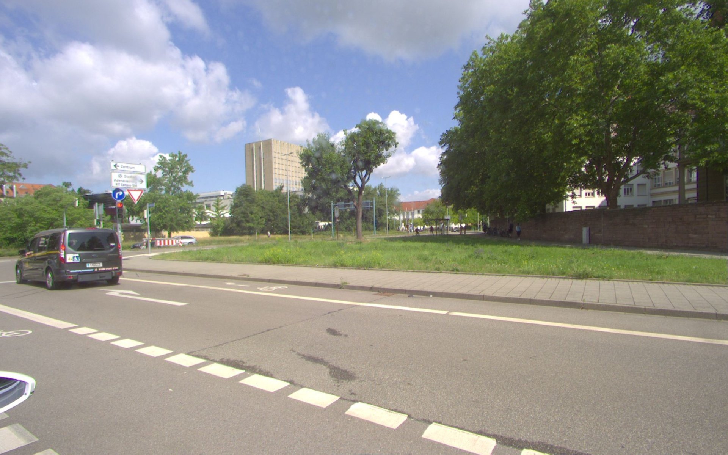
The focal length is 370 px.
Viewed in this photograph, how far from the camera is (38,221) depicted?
149ft

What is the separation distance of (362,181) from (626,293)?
28.4 m

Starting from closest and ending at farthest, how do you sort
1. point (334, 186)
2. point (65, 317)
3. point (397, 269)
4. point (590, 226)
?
point (65, 317)
point (397, 269)
point (590, 226)
point (334, 186)

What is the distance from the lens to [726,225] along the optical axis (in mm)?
16648

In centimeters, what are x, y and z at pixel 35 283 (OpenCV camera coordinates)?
(-1116, 159, 1263)

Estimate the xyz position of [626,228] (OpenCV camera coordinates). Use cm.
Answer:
(1587, -32, 2255)

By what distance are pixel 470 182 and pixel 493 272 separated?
32.8 m

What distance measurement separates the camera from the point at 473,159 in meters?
37.4

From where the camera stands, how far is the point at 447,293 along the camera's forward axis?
903 cm

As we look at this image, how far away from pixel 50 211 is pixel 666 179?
296 ft

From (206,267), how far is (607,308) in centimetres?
1484

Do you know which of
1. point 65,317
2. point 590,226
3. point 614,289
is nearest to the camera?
point 65,317

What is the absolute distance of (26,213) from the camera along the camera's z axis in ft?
147

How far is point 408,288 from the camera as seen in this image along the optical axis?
9889 millimetres

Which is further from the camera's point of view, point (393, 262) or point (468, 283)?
point (393, 262)

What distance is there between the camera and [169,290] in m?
10.7

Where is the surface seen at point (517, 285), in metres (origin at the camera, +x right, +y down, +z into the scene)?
(3.97, 1.27, 9.65)

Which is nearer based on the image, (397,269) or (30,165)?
(397,269)

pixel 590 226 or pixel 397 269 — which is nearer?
pixel 397 269

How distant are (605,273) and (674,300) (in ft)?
8.54

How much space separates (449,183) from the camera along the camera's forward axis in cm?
5387

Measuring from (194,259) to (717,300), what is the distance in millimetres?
20188

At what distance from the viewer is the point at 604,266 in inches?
476
